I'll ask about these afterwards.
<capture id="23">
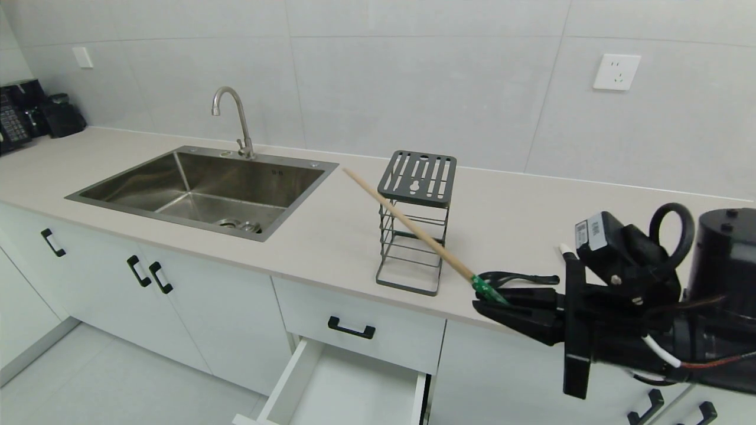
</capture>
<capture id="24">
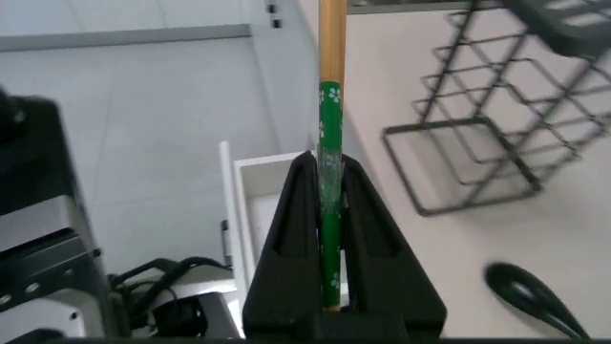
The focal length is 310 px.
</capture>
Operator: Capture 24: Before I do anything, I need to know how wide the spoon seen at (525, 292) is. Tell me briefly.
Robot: About 1 inch across.
